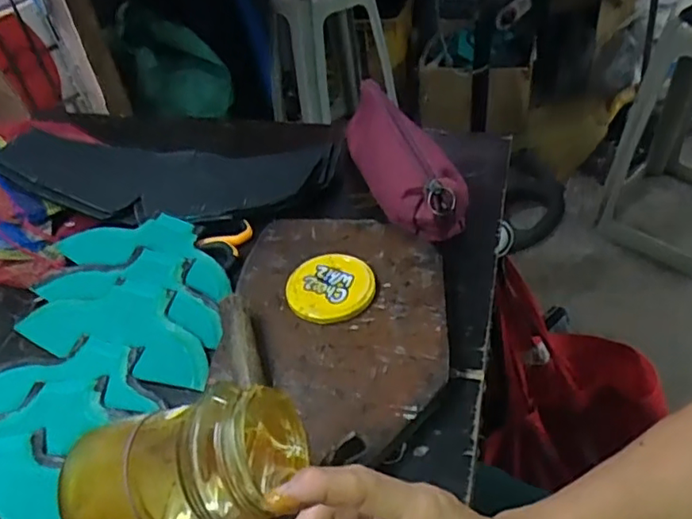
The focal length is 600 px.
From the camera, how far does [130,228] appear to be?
0.602 metres

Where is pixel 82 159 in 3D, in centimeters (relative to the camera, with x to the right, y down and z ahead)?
(-28.8, -10.9, 65.7)

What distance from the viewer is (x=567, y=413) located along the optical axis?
32.01 inches

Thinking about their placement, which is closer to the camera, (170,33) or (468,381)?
(468,381)

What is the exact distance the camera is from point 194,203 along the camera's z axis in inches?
23.32

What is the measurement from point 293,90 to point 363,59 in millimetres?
308

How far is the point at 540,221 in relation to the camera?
1603 millimetres

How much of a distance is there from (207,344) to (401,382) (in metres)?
0.166

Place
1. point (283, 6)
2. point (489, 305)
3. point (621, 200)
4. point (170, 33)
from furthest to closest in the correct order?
point (170, 33) > point (283, 6) > point (621, 200) > point (489, 305)

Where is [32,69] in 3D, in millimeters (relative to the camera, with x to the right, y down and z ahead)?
(-1126, -682, 2158)

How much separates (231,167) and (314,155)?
8.9cm

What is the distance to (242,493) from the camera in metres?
0.300

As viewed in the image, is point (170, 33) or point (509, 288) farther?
point (170, 33)

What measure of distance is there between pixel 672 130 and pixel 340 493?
5.140 ft

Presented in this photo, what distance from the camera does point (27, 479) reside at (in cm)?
41.1

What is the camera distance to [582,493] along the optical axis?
1.112 feet

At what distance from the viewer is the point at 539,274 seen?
4.587 feet

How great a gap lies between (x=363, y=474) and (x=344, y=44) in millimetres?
1895

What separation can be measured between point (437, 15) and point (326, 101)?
496 mm

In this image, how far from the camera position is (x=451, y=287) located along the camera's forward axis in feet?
1.651

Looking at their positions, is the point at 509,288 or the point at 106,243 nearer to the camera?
the point at 106,243

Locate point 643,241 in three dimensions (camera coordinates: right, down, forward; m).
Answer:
(0.734, -0.044, 1.481)

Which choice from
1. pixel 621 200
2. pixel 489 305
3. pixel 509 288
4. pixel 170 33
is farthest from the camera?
pixel 170 33
